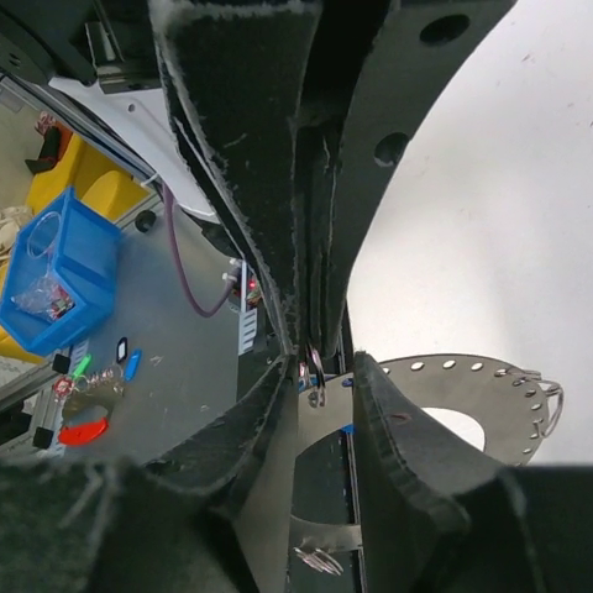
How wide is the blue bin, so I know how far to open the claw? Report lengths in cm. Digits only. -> 24.6
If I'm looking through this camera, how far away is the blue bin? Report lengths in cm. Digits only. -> 81.7
